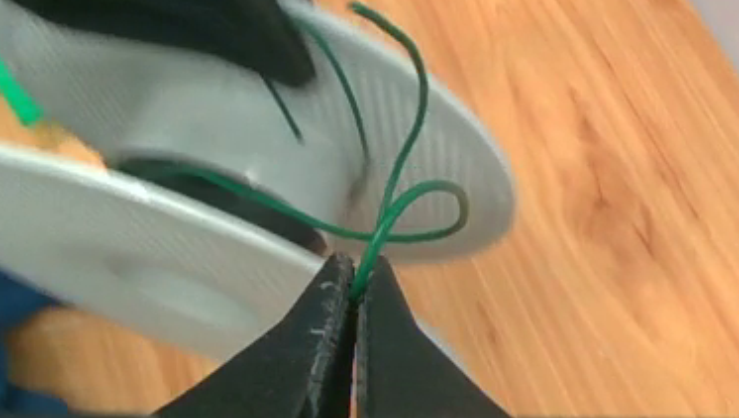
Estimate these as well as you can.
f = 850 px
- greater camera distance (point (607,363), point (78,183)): Point (607,363)
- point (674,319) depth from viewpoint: 526mm
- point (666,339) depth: 520mm
